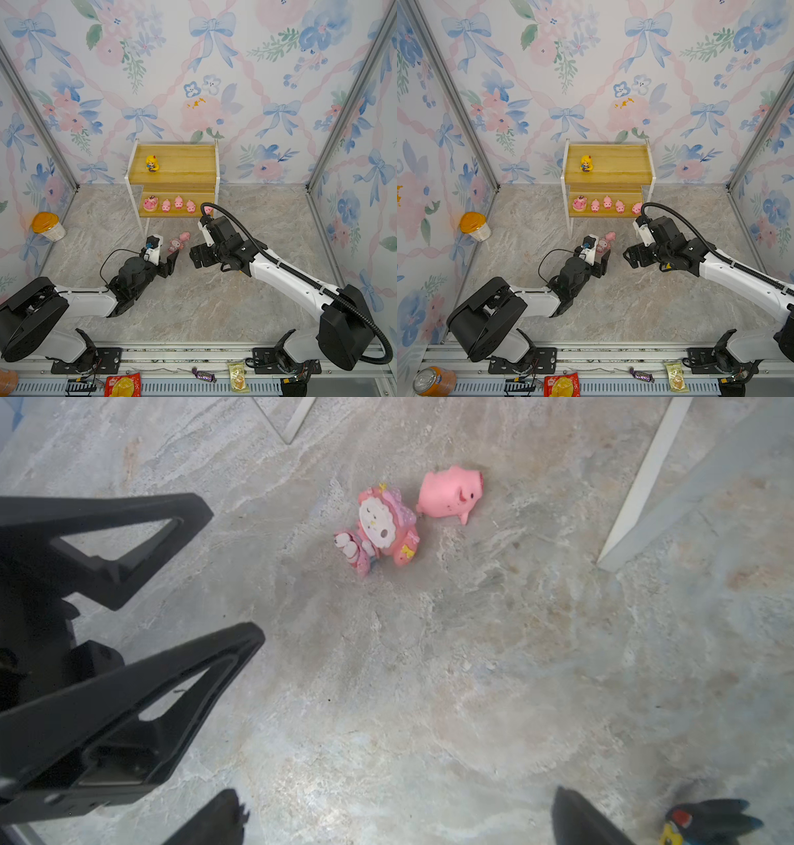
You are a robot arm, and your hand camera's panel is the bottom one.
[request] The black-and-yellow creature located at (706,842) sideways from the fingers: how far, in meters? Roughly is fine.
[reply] right 0.15
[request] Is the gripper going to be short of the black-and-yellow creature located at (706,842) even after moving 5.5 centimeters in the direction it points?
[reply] No
